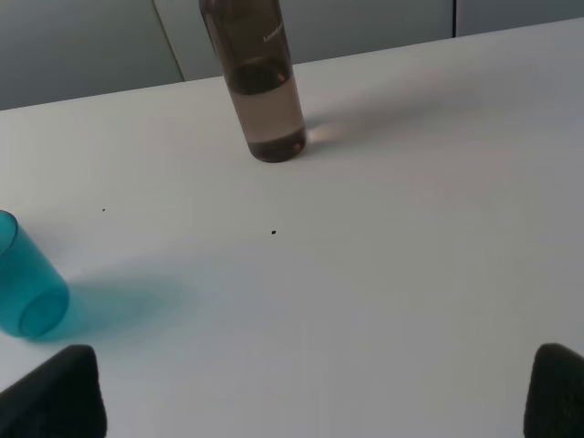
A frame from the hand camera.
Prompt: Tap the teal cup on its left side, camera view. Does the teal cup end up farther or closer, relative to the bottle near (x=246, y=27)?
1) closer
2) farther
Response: 1

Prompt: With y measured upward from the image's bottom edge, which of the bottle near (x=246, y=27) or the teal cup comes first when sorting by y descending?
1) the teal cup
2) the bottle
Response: 2

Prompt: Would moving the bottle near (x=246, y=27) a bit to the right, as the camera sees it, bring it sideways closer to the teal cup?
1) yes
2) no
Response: 2

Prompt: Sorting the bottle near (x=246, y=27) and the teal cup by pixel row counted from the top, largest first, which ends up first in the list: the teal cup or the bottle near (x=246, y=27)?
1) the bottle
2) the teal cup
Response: 2

